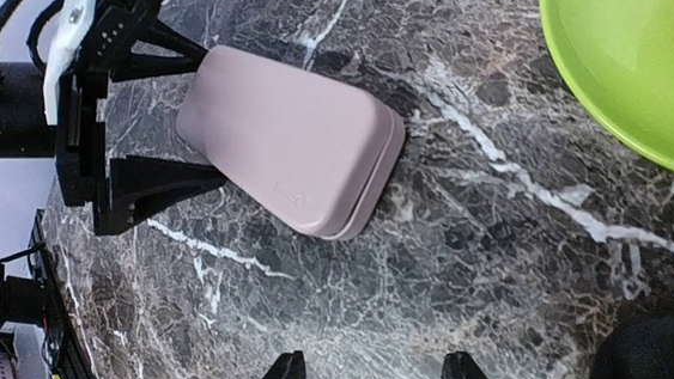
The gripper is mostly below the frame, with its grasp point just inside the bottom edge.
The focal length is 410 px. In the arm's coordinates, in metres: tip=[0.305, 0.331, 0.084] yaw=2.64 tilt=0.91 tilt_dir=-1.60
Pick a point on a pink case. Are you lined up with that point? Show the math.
Pink case: pixel (302, 139)
Spot straight below the gripper: (466, 342)
Gap right in the image ≈ -0.063 m
Gap up in the image ≈ 0.091 m
Image right, in the arm's axes = (cos(yaw), sin(yaw)) = (cos(2.64), sin(2.64)) = (-0.877, 0.481)
Image up, in the arm's axes = (-sin(yaw), cos(yaw)) = (-0.481, -0.877)
Move = gap right × image right + gap up × image up = -0.063 × (-0.877, 0.481) + 0.091 × (-0.481, -0.877) = (0.011, -0.110) m
Goal = tip + move = (0.305, 0.331) + (0.011, -0.110) = (0.316, 0.221) m
Distance to move = √(0.011² + (-0.110)²) = 0.111 m
Lined up (within 0.02 m)? 0.111 ≥ 0.02, so no
